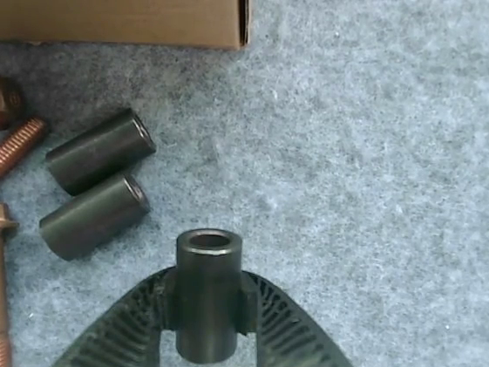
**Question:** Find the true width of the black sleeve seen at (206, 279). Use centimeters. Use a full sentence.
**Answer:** The width of the black sleeve seen at (206, 279) is 1.9 centimeters.

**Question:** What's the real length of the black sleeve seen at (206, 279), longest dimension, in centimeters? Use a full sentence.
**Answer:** At full length, the black sleeve seen at (206, 279) measures close to 3.8 centimeters.

